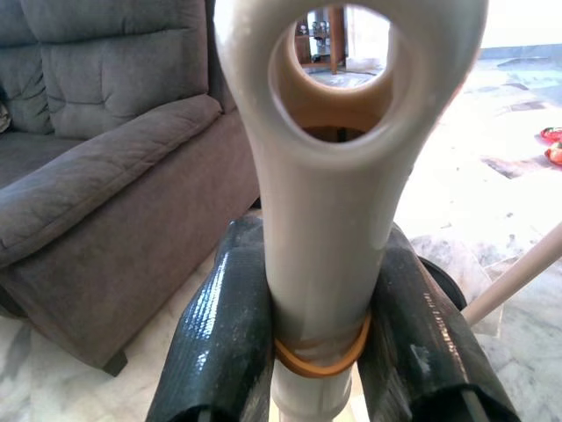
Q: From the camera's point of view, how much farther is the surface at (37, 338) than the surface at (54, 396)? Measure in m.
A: Approximately 0.163 m.
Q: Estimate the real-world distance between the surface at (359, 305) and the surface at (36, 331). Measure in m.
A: Approximately 1.353 m.
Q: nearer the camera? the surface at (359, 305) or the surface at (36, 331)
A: The surface at (359, 305).
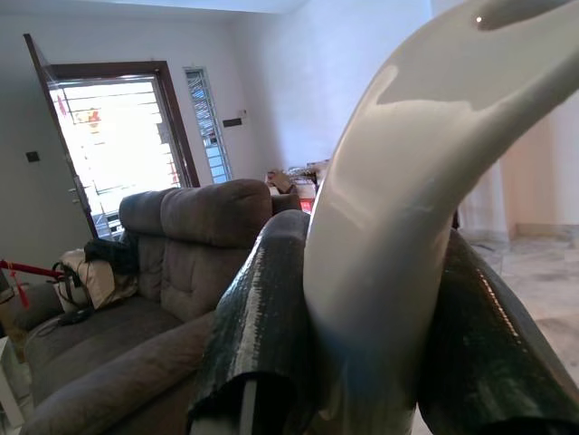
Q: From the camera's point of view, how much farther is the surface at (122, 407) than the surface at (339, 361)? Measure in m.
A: Approximately 0.812 m.
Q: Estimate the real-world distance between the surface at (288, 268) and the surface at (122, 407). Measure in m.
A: Approximately 1.010 m.
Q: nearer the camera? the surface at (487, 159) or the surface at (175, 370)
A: The surface at (487, 159).
